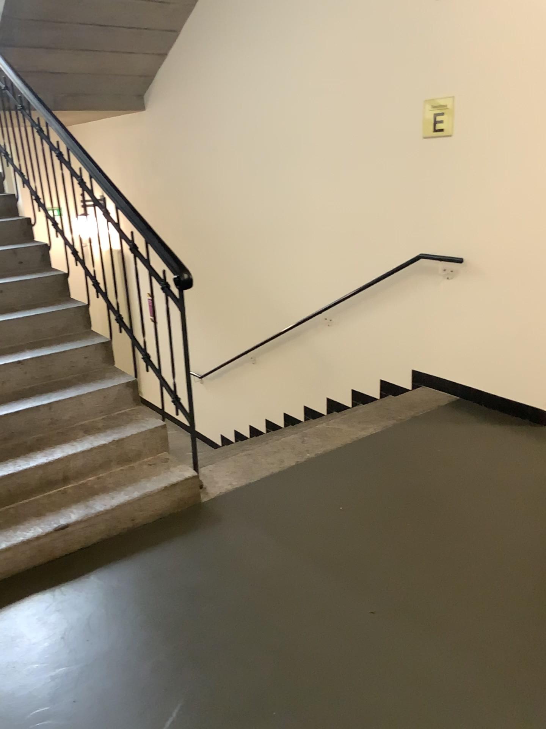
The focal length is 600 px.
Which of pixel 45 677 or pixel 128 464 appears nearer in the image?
pixel 45 677

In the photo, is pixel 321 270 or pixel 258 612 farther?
pixel 321 270

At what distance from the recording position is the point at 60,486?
268 cm

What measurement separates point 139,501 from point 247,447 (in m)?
0.80

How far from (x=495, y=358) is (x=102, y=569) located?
8.19ft

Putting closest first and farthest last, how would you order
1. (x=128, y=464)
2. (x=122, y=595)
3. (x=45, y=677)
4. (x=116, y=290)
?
(x=45, y=677) < (x=122, y=595) < (x=128, y=464) < (x=116, y=290)

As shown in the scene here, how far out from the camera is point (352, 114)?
4.11m

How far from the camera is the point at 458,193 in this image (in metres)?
3.58

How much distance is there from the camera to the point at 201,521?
2.67 meters

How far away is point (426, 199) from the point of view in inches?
149

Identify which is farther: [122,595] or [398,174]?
[398,174]

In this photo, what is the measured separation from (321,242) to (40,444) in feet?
8.87

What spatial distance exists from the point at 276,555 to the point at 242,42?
4185 mm

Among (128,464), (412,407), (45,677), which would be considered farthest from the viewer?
(412,407)

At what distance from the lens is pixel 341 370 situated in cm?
472

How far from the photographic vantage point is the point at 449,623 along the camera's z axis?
79.3 inches

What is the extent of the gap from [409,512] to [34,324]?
7.38 feet

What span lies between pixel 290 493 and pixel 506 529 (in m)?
0.96

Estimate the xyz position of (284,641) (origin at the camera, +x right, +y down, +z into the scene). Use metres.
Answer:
(0.04, 0.93, 1.97)

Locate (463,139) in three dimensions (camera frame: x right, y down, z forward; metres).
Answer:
(1.10, -1.24, 3.46)

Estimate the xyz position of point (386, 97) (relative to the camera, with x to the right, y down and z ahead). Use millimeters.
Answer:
(733, -1653, 3848)

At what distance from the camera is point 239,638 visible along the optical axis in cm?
199

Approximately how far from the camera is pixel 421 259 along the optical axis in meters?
3.94
